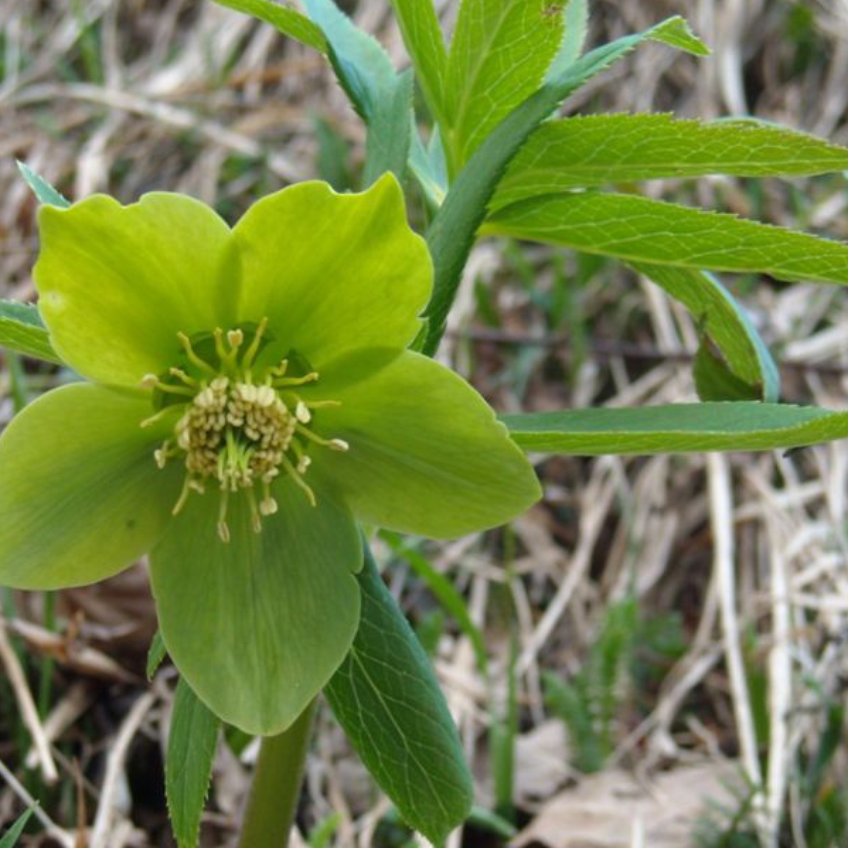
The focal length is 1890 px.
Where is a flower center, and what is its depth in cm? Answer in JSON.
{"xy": [235, 422], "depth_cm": 18.2}
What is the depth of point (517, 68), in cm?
18.8
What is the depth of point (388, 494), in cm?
18.2
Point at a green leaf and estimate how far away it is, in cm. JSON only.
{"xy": [705, 239], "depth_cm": 18.8}
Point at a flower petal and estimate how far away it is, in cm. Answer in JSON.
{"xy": [259, 603], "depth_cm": 18.2}
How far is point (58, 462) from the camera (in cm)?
17.6
